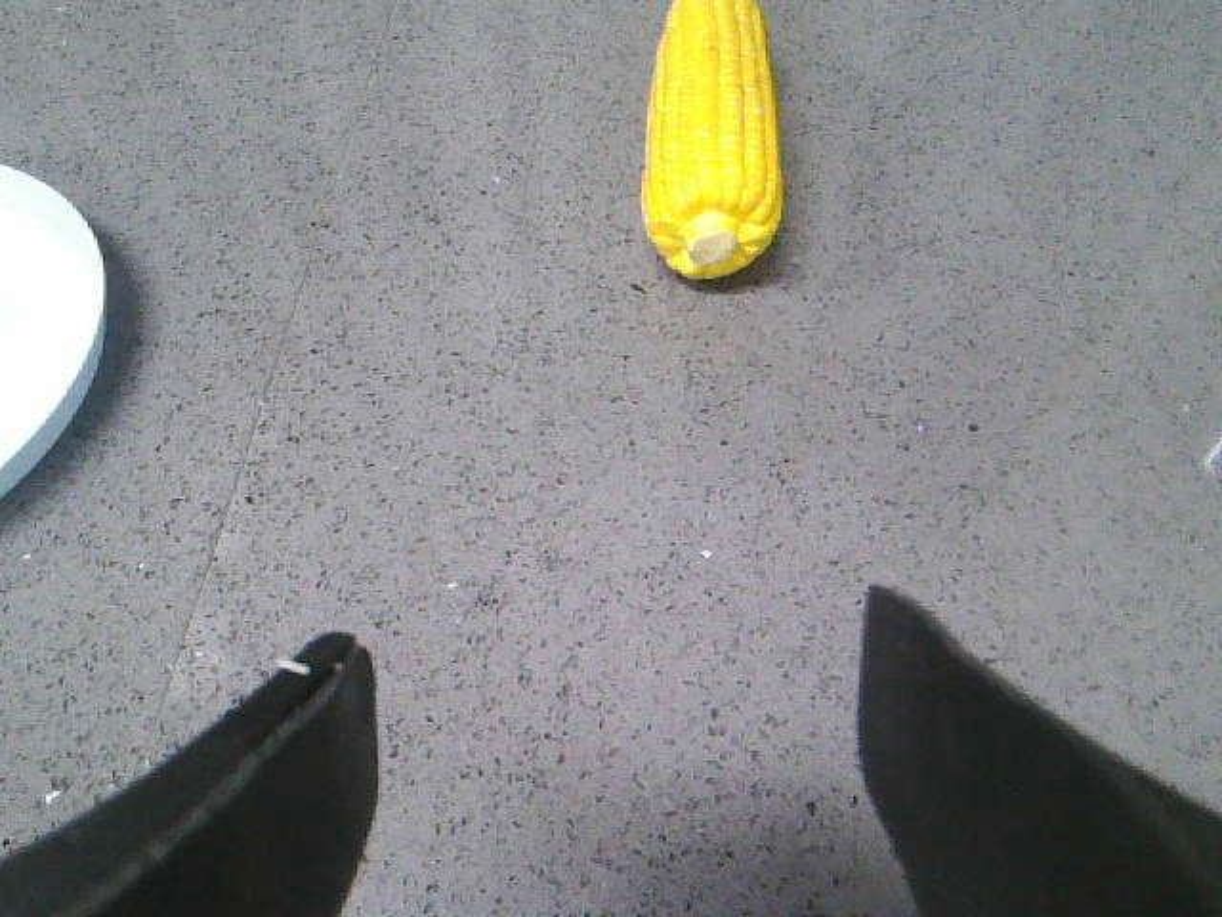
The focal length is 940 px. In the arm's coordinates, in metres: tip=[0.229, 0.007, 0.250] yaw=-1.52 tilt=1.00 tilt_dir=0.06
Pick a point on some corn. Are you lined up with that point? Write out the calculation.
Corn: pixel (711, 186)
Where the gripper would land if lowered straight down: (639, 915)
Offset right in the image ≈ 0.031 m
Offset up in the image ≈ 0.211 m
Image right, in the arm's axes = (cos(yaw), sin(yaw)) = (cos(-1.52), sin(-1.52)) = (0.051, -0.999)
Image up, in the arm's axes = (-sin(yaw), cos(yaw)) = (0.999, 0.051)
Move = offset right * image right + offset up * image up = 0.031 * (0.051, -0.999) + 0.211 * (0.999, 0.051) = (0.212, -0.020) m
Goal = tip + move = (0.229, 0.007) + (0.212, -0.020) = (0.441, -0.013) m
Distance to move = sqrt(0.212^2 + (-0.020)^2) = 0.213 m
Lined up (within 0.02 m)? 0.213 >= 0.02, so no
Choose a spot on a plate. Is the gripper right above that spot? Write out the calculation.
Plate: pixel (52, 277)
Where the gripper would land if lowered straight down: (639, 915)
Offset right in the image ≈ -0.202 m
Offset up in the image ≈ 0.204 m
Image right, in the arm's axes = (cos(yaw), sin(yaw)) = (cos(-1.52), sin(-1.52)) = (0.051, -0.999)
Image up, in the arm's axes = (-sin(yaw), cos(yaw)) = (0.999, 0.051)
Move = offset right * image right + offset up * image up = -0.202 * (0.051, -0.999) + 0.204 * (0.999, 0.051) = (0.193, 0.212) m
Goal = tip + move = (0.229, 0.007) + (0.193, 0.212) = (0.422, 0.219) m
Distance to move = sqrt(0.193^2 + 0.212^2) = 0.287 m
Lined up (within 0.02 m)? 0.287 >= 0.02, so no
